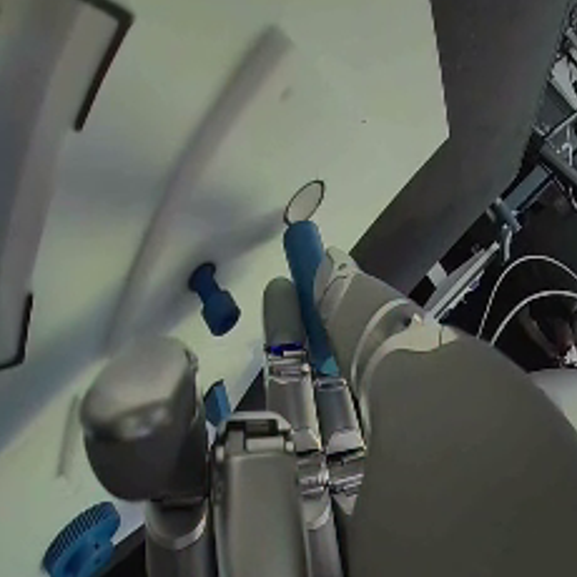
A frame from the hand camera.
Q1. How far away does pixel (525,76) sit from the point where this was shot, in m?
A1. 0.226 metres

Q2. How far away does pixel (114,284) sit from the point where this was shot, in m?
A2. 0.117 metres

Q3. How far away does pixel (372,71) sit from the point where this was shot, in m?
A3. 0.135 metres

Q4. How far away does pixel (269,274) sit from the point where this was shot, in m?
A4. 0.188 metres

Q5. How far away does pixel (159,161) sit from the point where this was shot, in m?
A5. 0.102 metres

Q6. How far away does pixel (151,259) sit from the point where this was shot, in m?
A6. 0.119 metres

